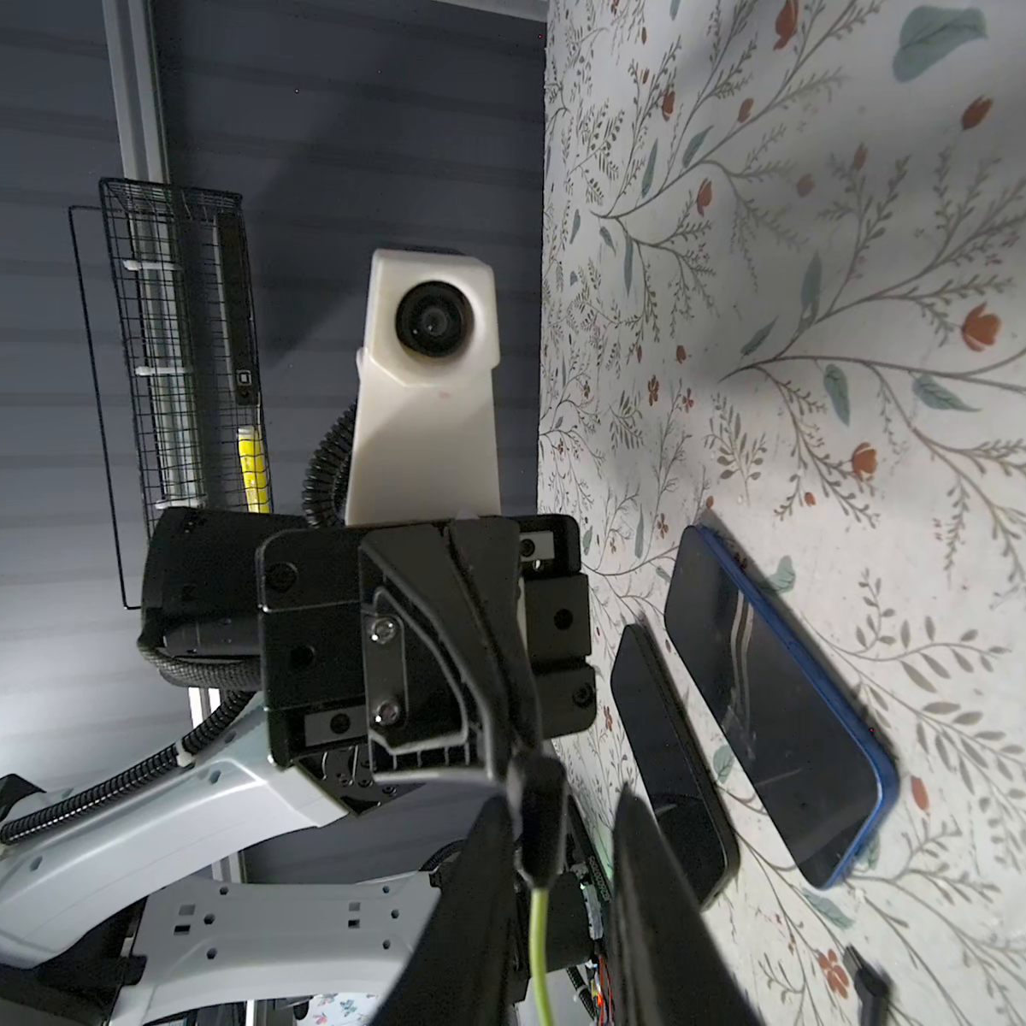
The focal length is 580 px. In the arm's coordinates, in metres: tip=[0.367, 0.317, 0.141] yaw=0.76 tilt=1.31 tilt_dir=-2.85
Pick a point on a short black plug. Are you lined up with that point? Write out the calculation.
Short black plug: pixel (543, 822)
Where the gripper would land if it went straight down: (572, 832)
Offset right in the image ≈ 0.004 m
Offset up in the image ≈ 0.004 m
Image right, in the arm's axes = (cos(yaw), sin(yaw)) = (cos(0.76), sin(0.76)) = (0.725, 0.689)
Image up, in the arm's axes = (-sin(yaw), cos(yaw)) = (-0.689, 0.725)
Move = offset right · image right + offset up · image up = 0.004 · (0.725, 0.689) + 0.004 · (-0.689, 0.725) = (0.000, 0.006) m
Goal = tip + move = (0.367, 0.317) + (0.000, 0.006) = (0.367, 0.323) m
Distance to move = √(0.000² + 0.006²) = 0.006 m
Lined up (within 0.02 m)? 0.006 < 0.02, so yes
